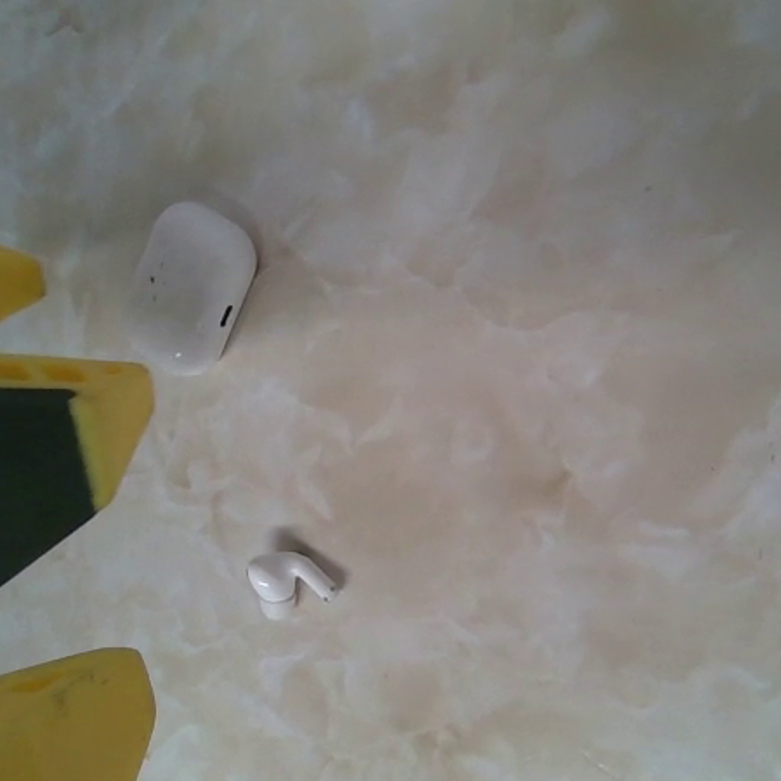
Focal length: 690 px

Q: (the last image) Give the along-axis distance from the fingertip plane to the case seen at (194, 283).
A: Approx. 0.174 meters.
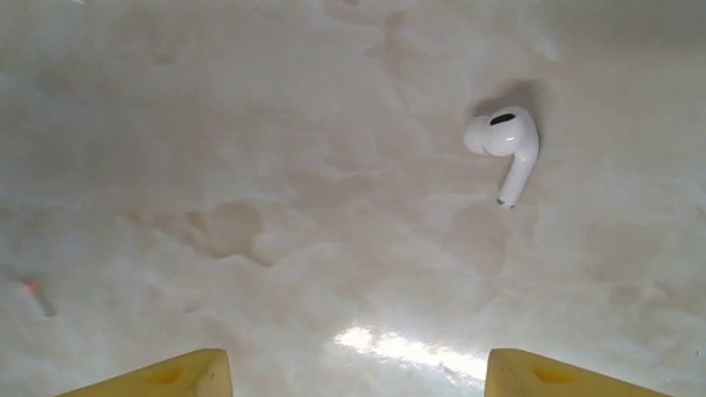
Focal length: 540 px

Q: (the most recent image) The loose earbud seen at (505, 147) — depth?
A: Approx. 0.165 meters.
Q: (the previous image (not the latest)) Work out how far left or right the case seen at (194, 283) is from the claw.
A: 0.104 meters to the left.
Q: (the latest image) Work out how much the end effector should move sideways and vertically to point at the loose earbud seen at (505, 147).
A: 0.046 meters to the right, 0.008 meters up.
